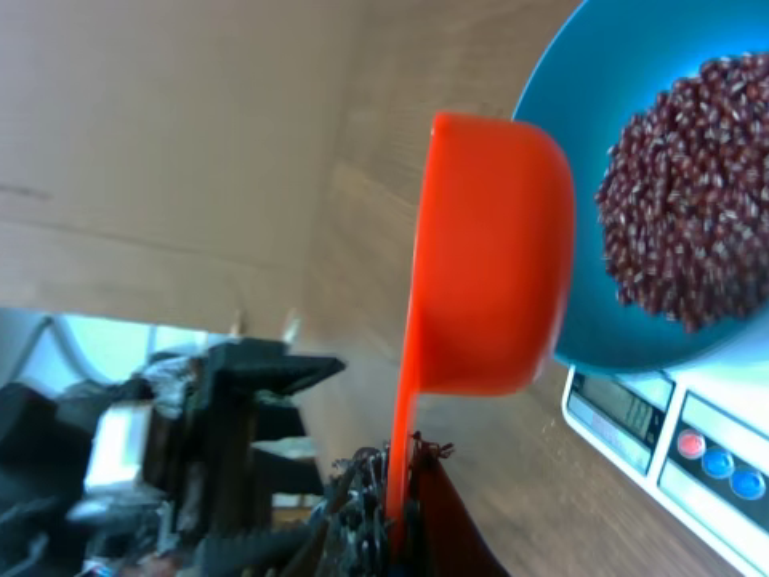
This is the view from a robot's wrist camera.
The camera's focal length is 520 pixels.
(1) Give the sideways, vertical and forward/back distances from the fingertips to the orange scoop.
Solution: 15 mm to the right, 38 mm up and 15 mm forward
(2) how far forward must the claw go to be level with the scale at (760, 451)
Solution: 97 mm
(3) so is the scale left of the tool tip or what
Solution: No
